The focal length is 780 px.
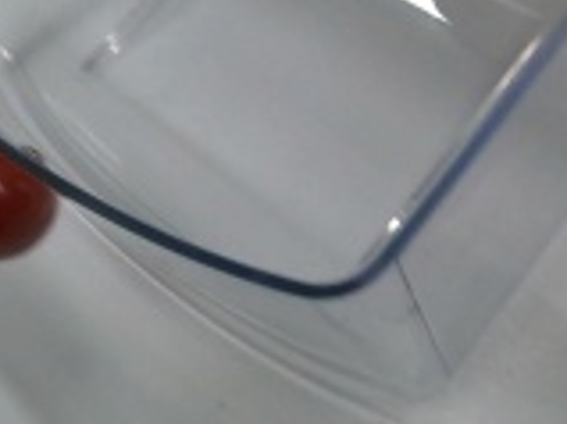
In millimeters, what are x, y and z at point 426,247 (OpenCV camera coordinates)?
(24, 6, 133)

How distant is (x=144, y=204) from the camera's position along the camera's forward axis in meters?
0.148

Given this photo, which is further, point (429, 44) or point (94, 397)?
point (429, 44)

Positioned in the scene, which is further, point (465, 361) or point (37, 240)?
point (37, 240)

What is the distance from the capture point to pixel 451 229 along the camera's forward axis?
13.4 cm

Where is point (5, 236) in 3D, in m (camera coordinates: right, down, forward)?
(-0.051, 0.004, 0.142)

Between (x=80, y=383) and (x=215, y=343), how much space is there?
0.080ft

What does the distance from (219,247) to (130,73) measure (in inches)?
1.95

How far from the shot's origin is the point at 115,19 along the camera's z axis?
17.5 cm

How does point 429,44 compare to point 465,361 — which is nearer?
point 465,361

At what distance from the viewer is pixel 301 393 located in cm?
12.5

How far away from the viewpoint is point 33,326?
0.141m

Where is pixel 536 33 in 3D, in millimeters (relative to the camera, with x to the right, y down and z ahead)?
(50, -35, 150)

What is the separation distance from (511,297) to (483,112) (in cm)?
3.5

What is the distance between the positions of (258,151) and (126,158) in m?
0.027

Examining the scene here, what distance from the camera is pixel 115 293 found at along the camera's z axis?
14.0 centimetres

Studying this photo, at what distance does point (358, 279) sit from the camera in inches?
5.07

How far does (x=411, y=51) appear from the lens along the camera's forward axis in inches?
6.09

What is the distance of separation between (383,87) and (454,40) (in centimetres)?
1.8

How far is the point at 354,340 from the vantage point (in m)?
0.128

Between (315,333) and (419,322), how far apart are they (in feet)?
0.056
